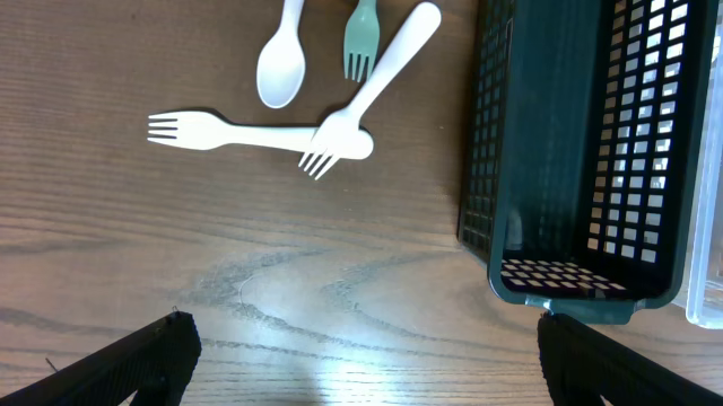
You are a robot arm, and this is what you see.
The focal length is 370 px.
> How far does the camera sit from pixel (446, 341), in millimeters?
302 millimeters.
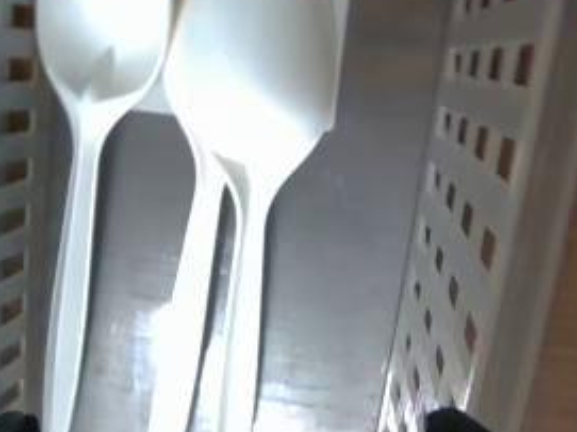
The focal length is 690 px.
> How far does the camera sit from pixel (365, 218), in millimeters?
187 millimeters.
